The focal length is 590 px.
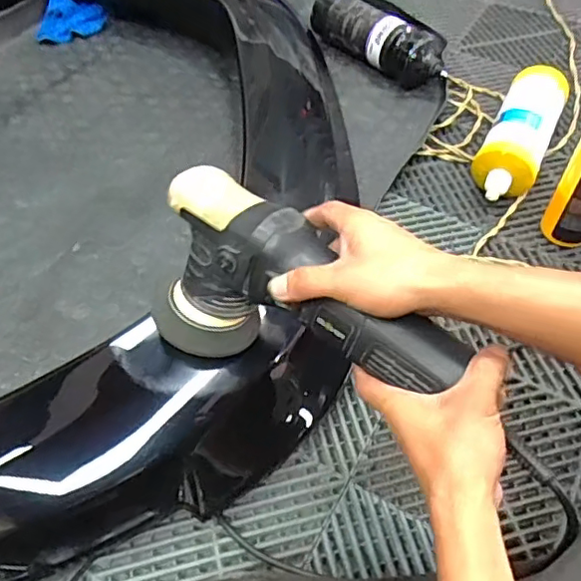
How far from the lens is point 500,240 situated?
77.8cm

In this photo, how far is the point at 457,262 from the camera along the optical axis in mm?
393

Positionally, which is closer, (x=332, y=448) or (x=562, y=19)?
(x=332, y=448)

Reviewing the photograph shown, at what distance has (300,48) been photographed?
99.5 cm

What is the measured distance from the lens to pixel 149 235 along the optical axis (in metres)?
0.775

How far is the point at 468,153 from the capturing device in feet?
2.848

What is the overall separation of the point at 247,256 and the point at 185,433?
186 millimetres

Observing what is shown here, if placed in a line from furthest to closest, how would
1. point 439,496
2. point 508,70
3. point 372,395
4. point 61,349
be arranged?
point 508,70
point 61,349
point 372,395
point 439,496

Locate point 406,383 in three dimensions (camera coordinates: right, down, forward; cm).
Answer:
(8.4, 6.7, 42.4)

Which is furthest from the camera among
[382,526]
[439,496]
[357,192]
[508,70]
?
[508,70]

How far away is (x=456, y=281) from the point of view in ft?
1.267

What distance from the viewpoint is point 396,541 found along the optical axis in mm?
558

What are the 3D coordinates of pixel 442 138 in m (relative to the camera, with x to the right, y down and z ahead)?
(0.234, -0.234, 0.898)

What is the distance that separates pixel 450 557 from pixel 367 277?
0.600ft

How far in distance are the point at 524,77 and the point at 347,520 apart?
25.55 inches

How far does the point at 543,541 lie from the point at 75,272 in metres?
0.610

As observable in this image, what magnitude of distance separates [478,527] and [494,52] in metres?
0.912

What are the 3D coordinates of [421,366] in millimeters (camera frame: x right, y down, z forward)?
(93, 54, 415)

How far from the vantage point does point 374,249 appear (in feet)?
1.374

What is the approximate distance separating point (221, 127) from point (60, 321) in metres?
0.403

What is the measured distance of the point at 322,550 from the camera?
0.554m

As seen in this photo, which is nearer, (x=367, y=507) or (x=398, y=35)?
(x=367, y=507)

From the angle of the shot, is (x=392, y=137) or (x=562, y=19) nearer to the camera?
(x=392, y=137)
